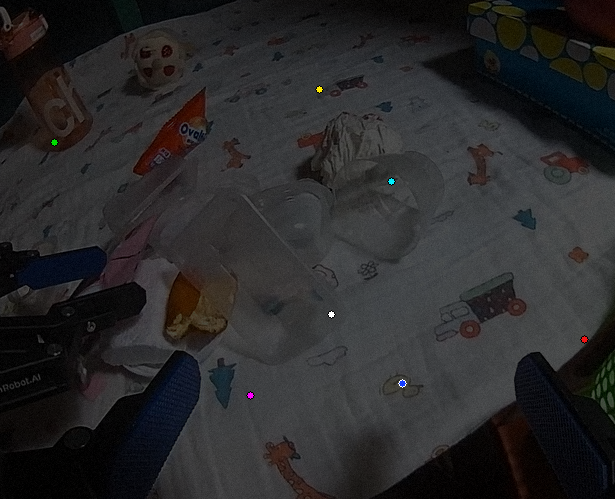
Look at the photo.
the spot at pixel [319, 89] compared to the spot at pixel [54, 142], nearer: spot at pixel [319, 89]
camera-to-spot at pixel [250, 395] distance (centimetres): 20.3
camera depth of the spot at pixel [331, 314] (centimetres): 22.3
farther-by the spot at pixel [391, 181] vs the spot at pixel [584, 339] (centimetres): 11.5
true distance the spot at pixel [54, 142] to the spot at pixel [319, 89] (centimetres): 39.1
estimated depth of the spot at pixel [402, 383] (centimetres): 18.6
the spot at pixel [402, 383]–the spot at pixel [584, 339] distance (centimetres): 10.4
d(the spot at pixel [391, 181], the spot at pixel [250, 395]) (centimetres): 18.0
